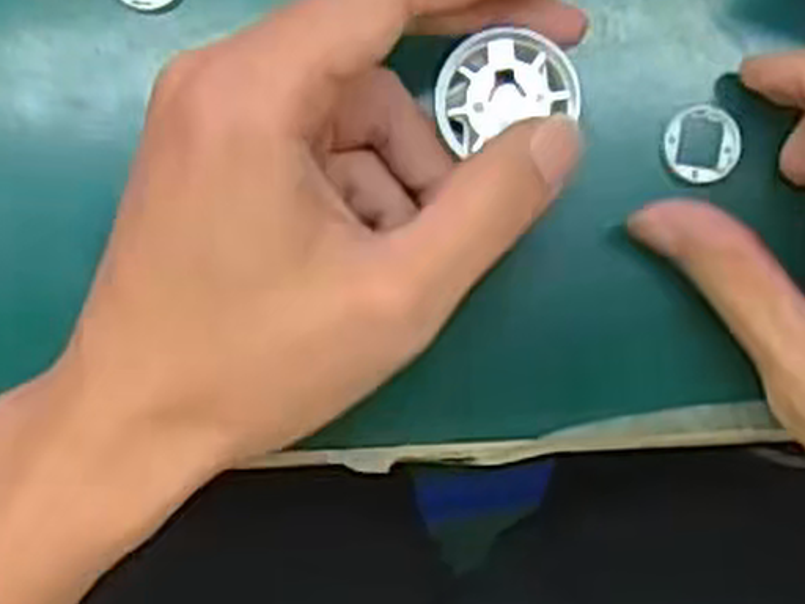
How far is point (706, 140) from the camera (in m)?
0.349
